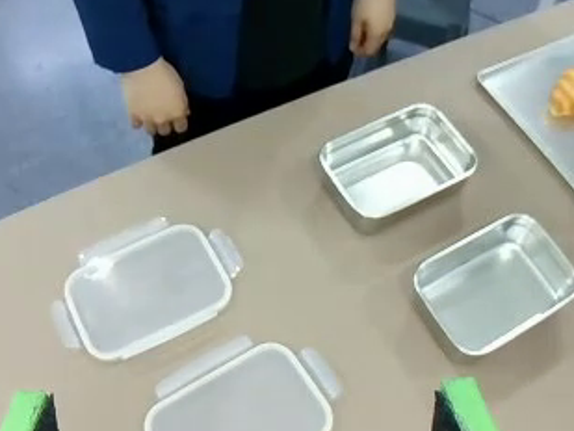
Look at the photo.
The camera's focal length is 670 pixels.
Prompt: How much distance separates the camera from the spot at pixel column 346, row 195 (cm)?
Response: 81.3

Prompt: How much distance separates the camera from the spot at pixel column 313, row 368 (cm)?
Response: 74.4

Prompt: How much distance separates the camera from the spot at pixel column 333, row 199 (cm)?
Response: 86.5

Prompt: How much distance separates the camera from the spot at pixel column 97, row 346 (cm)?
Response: 74.6

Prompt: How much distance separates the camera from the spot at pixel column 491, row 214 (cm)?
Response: 85.9

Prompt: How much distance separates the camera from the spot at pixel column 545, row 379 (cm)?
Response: 73.9

